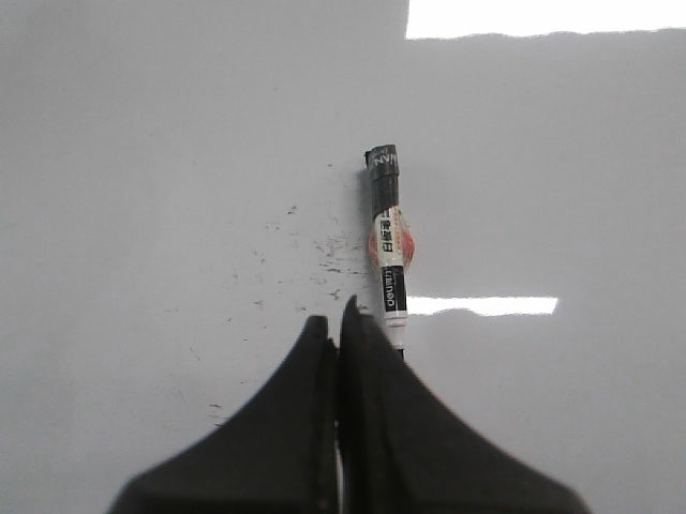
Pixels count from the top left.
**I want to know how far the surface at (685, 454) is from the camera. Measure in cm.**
It's roughly 33 centimeters from the lens.

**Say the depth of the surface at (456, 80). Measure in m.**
Close to 0.37 meters.

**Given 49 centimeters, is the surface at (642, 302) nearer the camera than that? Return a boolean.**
true

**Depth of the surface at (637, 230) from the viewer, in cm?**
About 35 centimeters from the camera.

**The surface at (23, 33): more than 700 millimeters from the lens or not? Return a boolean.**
false

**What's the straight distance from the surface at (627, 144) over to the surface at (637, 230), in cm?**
approx 6 centimeters

